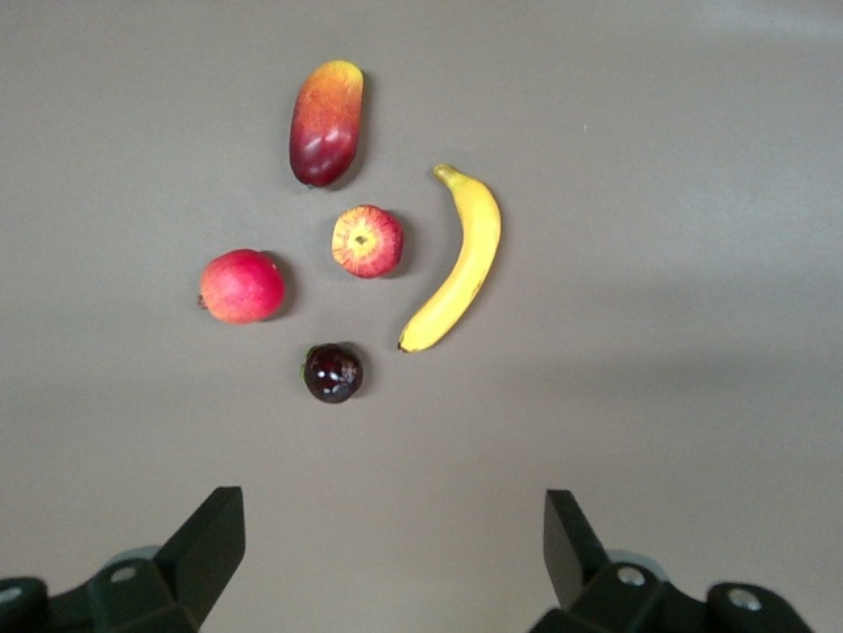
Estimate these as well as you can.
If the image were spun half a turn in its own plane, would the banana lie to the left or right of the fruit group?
left
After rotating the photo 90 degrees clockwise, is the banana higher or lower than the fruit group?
lower
